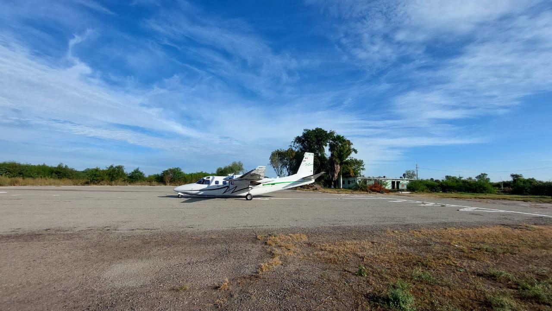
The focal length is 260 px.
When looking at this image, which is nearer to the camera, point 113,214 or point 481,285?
point 481,285

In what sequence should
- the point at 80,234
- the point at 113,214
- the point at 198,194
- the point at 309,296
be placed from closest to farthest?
the point at 309,296 → the point at 80,234 → the point at 113,214 → the point at 198,194

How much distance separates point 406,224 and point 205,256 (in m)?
7.59

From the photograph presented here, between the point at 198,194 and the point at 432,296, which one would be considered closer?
the point at 432,296

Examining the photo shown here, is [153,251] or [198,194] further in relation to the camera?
[198,194]

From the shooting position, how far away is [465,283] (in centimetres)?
407

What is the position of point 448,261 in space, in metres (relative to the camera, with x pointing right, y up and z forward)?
(3.42, -2.10, 5.14)

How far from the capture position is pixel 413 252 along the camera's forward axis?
5.88m

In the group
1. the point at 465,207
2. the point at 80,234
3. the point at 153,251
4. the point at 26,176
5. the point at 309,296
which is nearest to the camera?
the point at 309,296

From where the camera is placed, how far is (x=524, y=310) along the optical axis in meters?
3.21

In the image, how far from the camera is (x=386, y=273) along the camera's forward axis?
442 centimetres

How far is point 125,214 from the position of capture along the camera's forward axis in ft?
37.3

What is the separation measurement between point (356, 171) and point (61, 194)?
44848 mm

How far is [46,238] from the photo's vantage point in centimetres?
702

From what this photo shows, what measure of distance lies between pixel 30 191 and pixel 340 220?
29073 millimetres

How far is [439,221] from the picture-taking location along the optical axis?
10.4 metres

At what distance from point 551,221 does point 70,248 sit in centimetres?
1752

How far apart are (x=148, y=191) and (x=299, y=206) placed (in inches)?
788

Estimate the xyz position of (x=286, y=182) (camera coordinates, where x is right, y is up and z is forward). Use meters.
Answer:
(0.87, -2.32, 22.30)

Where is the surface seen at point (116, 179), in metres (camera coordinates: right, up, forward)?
(-28.38, -4.17, 45.97)

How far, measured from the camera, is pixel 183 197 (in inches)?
810

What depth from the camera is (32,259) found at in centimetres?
521

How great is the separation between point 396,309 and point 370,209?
11892 millimetres
